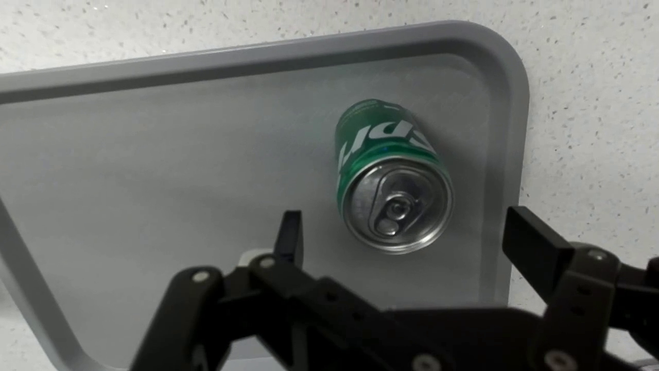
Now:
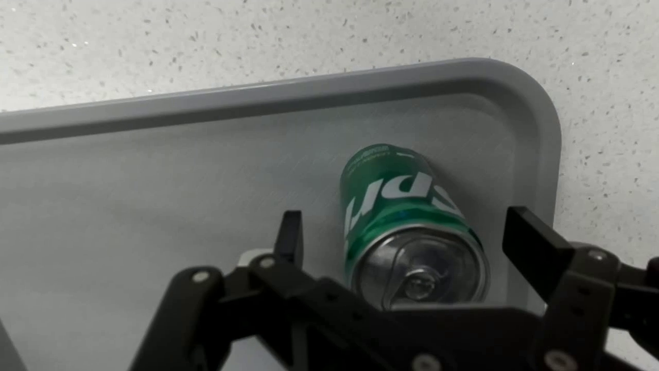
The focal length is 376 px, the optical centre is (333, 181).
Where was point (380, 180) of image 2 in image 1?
[368, 126]
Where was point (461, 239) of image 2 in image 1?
[432, 169]
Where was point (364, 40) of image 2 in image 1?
[356, 4]
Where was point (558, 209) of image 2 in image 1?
[527, 160]
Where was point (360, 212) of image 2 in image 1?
[351, 151]
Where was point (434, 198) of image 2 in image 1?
[412, 138]
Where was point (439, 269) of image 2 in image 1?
[414, 194]
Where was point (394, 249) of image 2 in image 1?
[377, 178]
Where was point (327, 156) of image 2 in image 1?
[323, 111]
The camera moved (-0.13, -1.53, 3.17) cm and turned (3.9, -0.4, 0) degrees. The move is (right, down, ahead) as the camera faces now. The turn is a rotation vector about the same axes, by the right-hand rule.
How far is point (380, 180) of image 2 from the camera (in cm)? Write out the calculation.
In image 1: (368, 126)
Lens distortion: small
With the camera's turn undone = (368, 126) rotated by (-3.9, 0.4, 0) degrees = (370, 152)
Disparity in y = 152 − 180 = -28 px
Pixels from centre = 152 − 181 = -29 px
Depth = (focal length × move down − pixels from centre × move ahead) ÷ disparity = (376 × (-1.53) − (-29) × 3.17) ÷ (-28) = (-575.28 − (-91.93)) ÷ (-28) = -483.35 ÷ (-28) = 17.3 cm
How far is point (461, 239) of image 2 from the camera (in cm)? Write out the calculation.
In image 1: (432, 169)
Lens distortion: small
With the camera's turn undone = (432, 169) rotated by (-3.9, 0.4, 0) degrees = (435, 195)
Disparity in y = 195 − 239 = -44 px
Pixels from centre = 195 − 181 = 14 px
Depth = (focal length × move down − pixels from centre × move ahead) ÷ disparity = (376 × (-1.53) − 14 × 3.17) ÷ (-44) = (-575.28 − 44.38) ÷ (-44) = -619.66 ÷ (-44) = 14.1 cm
